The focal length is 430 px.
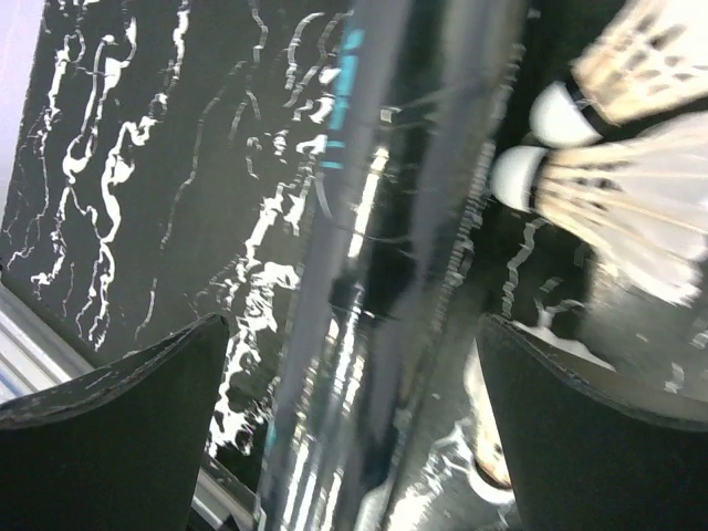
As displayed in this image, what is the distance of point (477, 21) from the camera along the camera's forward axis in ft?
0.468

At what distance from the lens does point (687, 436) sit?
0.183 ft

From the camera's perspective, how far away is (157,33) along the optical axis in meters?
0.258

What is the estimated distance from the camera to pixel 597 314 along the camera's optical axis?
194 millimetres

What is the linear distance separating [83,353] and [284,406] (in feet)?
0.786

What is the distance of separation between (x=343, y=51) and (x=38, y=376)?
0.383 metres

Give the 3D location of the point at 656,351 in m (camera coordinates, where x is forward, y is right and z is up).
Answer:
(0.187, 0.130, -0.035)

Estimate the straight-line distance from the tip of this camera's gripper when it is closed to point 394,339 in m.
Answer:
0.029

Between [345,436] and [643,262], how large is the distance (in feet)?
0.443

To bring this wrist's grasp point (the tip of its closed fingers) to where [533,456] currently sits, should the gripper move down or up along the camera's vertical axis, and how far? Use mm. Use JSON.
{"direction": "down", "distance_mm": 25}

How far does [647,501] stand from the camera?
0.066 meters

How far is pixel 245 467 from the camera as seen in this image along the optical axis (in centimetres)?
29.6

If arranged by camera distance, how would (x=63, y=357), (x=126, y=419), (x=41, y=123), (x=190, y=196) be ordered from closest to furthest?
(x=126, y=419) → (x=190, y=196) → (x=41, y=123) → (x=63, y=357)

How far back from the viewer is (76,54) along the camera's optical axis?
0.287 metres

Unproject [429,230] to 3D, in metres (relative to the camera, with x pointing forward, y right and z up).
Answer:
(0.160, 0.026, 0.015)

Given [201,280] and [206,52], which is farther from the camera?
[201,280]

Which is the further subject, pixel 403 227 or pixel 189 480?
pixel 403 227

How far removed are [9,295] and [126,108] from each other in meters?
0.219

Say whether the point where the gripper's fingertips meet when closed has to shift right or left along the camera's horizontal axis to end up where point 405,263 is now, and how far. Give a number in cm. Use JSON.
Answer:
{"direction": "right", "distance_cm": 1.9}

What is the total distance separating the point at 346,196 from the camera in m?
0.158

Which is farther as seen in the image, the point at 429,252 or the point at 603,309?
the point at 603,309

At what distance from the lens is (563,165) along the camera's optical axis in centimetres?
16.8

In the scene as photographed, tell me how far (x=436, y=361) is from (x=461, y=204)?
9.6cm

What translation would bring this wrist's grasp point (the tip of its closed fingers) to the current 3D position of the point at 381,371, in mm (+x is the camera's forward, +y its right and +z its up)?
(26, 11, -21)

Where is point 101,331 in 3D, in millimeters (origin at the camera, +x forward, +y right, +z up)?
(329, -197, -47)

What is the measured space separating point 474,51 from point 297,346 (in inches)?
5.20

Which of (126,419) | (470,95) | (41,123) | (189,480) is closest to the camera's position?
(126,419)
